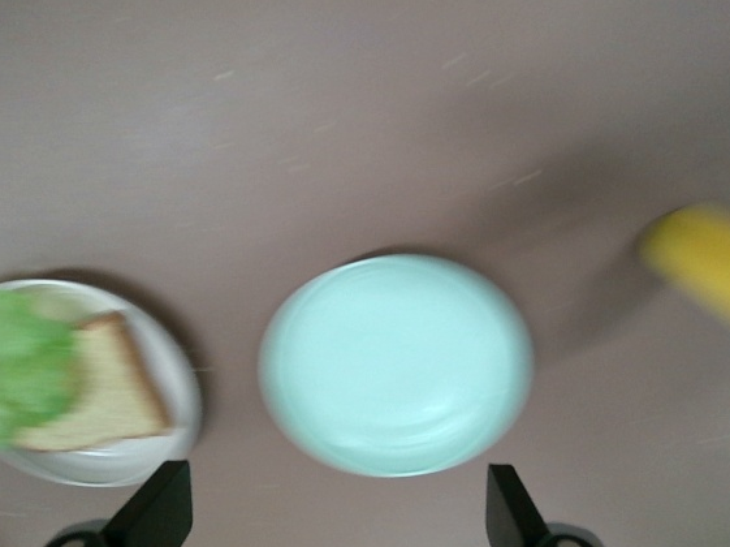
Q: Seen from the camera, which is farther off, the spot at pixel (37, 512) or the mint green plate @ (393, 362)? Format: JSON
A: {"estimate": "spot at pixel (37, 512)"}
Q: Depth reading at the spot at pixel (547, 254) (inches)? No need to be exact. Format: JSON
A: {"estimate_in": 15}
Q: Determine whether the spot at pixel (285, 245) is positioned at a distance of less than 9 inches from the camera. Format: JSON
A: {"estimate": false}
Q: Who's farther from the camera here, the spot at pixel (666, 134) or the spot at pixel (59, 406)? Format: JSON
A: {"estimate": "spot at pixel (59, 406)"}
